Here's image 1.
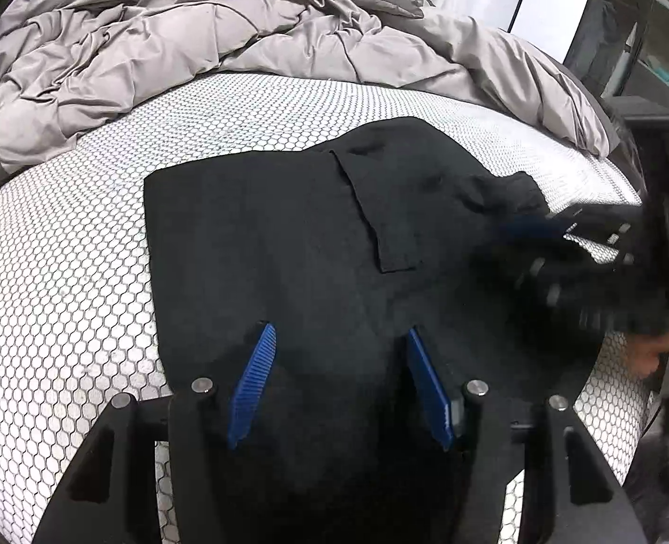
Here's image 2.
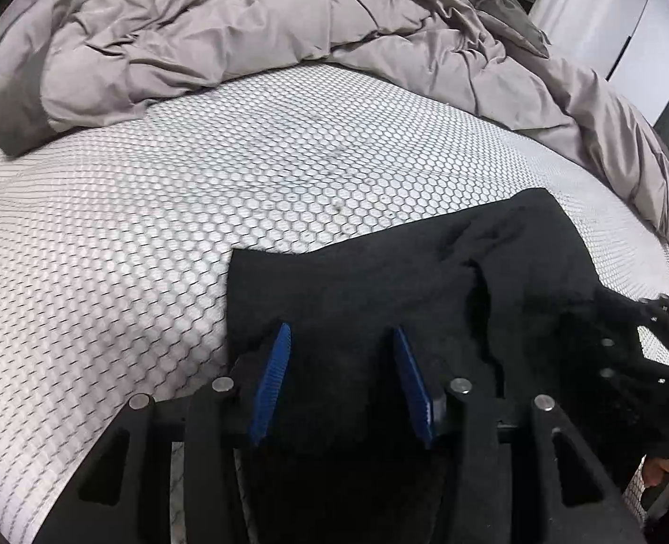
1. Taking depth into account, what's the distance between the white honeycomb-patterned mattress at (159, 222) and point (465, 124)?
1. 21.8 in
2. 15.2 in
2
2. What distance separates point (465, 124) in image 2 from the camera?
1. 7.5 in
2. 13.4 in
2
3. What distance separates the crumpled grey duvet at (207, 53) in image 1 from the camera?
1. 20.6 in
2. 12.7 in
2
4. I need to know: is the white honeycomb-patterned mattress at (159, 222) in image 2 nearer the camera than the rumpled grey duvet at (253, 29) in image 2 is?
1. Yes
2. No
1
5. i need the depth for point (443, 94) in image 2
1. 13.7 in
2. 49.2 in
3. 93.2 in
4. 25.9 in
1
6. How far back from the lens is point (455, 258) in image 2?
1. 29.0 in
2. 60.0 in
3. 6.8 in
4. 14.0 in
3
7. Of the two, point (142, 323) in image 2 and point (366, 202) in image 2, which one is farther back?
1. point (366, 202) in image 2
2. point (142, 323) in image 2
1
